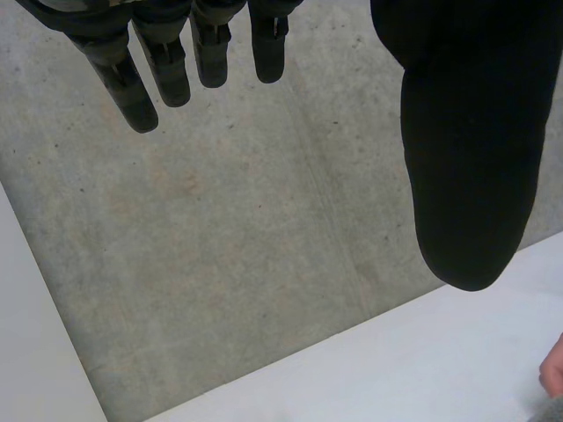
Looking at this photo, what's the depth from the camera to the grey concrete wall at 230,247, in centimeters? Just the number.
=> 71
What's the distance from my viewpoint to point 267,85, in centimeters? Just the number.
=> 70
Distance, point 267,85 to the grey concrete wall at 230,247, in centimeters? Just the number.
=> 34
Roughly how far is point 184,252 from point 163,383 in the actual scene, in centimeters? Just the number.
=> 27
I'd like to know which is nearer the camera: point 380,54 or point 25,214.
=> point 25,214
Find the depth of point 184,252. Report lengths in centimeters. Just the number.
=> 69
